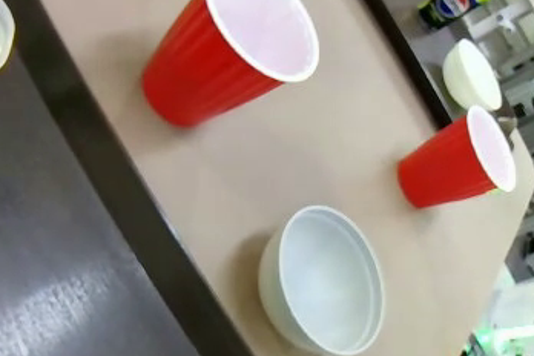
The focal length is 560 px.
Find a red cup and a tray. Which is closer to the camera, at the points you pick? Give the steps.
Red cup: pixel (187, 82), depth ≈ 35.8 cm
Tray: pixel (9, 316), depth ≈ 26.4 cm
Depths: 26.4 < 35.8
Closer to the camera: tray
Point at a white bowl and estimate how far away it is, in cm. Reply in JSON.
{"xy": [319, 281], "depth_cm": 45.6}
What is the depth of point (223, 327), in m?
0.340
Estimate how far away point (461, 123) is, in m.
0.547
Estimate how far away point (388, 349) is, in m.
0.495
